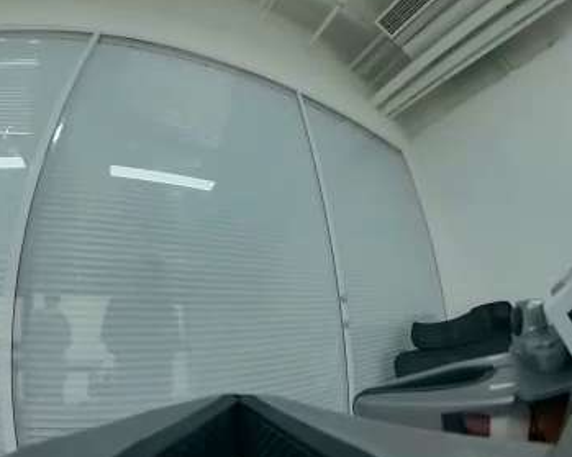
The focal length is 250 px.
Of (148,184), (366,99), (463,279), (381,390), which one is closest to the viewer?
(381,390)

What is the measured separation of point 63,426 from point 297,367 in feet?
2.248

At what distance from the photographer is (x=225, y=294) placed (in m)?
0.680

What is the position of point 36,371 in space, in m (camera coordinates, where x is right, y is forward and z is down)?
(-0.549, 0.317, 0.306)

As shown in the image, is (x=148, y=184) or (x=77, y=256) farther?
(x=148, y=184)

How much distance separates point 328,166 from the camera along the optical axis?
49.04 inches

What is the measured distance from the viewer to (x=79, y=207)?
1.723 ft

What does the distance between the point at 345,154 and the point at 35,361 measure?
61.22 inches

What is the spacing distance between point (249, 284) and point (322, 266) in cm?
32.8

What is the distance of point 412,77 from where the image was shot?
1754mm

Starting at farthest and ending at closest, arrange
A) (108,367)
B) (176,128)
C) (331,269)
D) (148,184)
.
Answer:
(331,269), (176,128), (148,184), (108,367)

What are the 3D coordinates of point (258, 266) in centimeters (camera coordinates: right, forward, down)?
(-8.8, 78.2, 12.0)

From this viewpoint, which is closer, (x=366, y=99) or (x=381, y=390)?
(x=381, y=390)

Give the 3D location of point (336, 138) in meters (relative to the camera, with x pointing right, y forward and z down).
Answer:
(0.294, 1.420, -0.511)

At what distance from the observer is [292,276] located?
849 millimetres

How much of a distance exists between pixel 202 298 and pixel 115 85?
0.846 m

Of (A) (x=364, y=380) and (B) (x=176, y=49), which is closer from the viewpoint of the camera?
(A) (x=364, y=380)

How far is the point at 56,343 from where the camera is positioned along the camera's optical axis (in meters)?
0.372

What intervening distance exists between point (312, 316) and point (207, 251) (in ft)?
1.407

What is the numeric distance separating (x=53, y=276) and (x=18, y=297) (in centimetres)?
10.2

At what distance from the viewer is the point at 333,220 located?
1.099 metres

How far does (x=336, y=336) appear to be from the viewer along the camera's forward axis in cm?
86.9

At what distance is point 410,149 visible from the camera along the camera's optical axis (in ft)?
7.057
